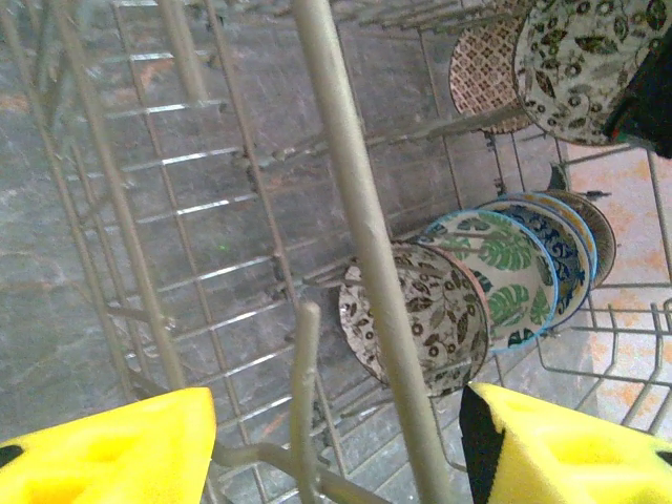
Which is closest to the camera between the blurred dish rack at (361, 230) and the point at (519, 243)? Answer in a sentence.
Depth-wise, of the blurred dish rack at (361, 230) and the point at (519, 243), the nearer is the blurred dish rack at (361, 230).
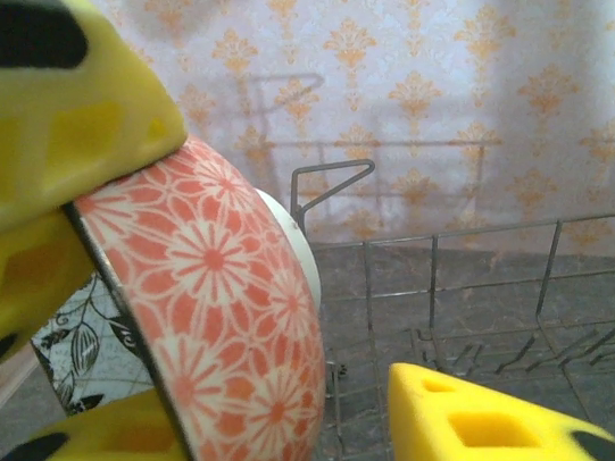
Which is closest to the camera between the point at (223, 35) and the pink floral bowl at (232, 325)? Answer in a sentence.
Depth-wise, of the point at (223, 35) and the pink floral bowl at (232, 325), the nearer is the pink floral bowl at (232, 325).
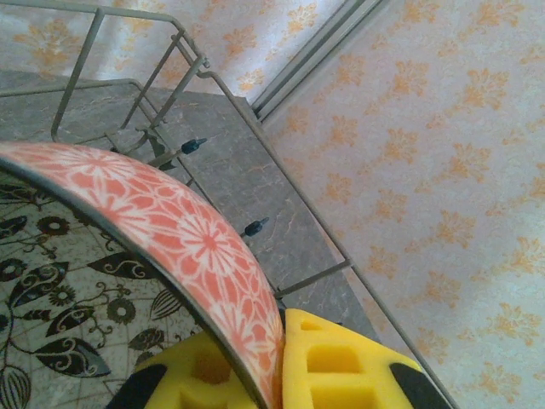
Which is closest to the camera between the point at (242, 95) and the pink bowl at (178, 225)? Answer in a sentence.
Depth-wise, of the point at (242, 95) and the pink bowl at (178, 225), the nearer is the pink bowl at (178, 225).
